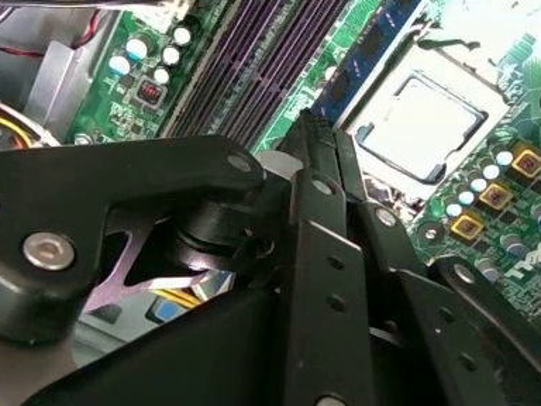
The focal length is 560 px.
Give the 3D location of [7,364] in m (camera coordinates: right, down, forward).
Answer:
(-0.032, 0.020, 0.068)

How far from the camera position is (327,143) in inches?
6.04

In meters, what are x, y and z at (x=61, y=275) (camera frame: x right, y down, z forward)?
(-0.026, 0.009, 0.070)

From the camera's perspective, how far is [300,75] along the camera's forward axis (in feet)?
0.695

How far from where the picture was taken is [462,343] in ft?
0.292

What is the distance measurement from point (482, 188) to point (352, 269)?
0.150 metres

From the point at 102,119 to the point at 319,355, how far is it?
18.4 centimetres

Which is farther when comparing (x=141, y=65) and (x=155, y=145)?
(x=141, y=65)

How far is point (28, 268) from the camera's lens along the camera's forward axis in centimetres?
6.9

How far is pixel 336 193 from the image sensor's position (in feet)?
0.399

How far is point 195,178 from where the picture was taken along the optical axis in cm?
10.2

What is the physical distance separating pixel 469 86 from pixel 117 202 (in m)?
0.157

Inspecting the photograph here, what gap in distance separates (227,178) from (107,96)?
0.449ft

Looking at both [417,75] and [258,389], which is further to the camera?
[417,75]

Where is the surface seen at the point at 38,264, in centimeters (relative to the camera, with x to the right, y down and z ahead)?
(-2.9, 0.8, 7.0)

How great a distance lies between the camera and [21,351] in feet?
0.231

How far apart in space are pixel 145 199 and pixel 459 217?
0.567ft

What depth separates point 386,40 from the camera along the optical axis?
20.1 cm

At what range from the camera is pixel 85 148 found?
0.095 m

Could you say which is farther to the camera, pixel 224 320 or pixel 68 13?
pixel 68 13

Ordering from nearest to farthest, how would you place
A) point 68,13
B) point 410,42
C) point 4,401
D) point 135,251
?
point 4,401 → point 135,251 → point 410,42 → point 68,13

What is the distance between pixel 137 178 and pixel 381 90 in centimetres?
13.7

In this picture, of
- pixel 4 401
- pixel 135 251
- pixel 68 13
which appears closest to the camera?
pixel 4 401
